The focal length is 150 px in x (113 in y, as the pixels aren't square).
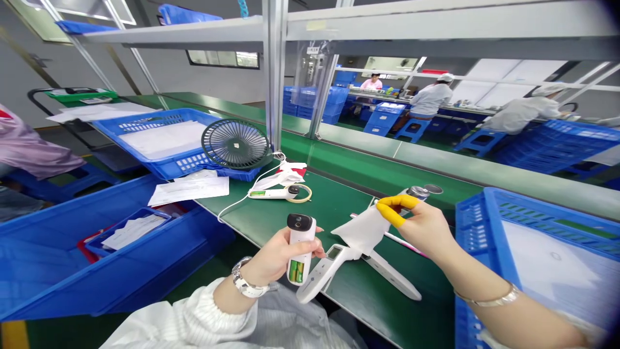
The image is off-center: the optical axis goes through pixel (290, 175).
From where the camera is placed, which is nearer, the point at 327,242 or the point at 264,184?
the point at 327,242

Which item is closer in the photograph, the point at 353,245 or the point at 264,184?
the point at 353,245

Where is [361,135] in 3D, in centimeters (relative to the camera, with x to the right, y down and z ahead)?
(47.6, -35.7, 101.3)

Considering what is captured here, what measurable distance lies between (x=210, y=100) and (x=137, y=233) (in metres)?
3.96

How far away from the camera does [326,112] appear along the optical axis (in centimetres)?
257.3

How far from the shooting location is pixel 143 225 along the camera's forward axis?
0.76 meters

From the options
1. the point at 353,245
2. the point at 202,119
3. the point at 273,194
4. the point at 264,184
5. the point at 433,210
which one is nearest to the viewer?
the point at 433,210

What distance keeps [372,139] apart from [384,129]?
7.404 feet

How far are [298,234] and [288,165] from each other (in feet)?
1.28

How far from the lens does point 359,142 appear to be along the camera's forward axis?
2.926ft

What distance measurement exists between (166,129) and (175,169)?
0.50m

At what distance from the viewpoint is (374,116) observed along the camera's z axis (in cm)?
263.2

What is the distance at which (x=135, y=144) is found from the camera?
63.3cm

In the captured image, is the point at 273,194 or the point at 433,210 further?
the point at 273,194

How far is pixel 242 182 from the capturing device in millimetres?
497

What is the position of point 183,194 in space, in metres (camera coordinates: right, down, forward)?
(-0.322, 0.075, 0.452)

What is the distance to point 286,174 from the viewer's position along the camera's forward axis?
1.648 feet

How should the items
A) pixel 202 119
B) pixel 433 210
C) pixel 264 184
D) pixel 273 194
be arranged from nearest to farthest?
pixel 433 210 → pixel 273 194 → pixel 264 184 → pixel 202 119

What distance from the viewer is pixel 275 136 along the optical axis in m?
0.58

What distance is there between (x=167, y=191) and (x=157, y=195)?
30 millimetres

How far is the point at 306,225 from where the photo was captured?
20.1 centimetres

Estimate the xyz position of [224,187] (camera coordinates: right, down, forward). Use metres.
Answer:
(-0.207, 0.049, 0.476)

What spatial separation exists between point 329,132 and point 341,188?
2.166ft
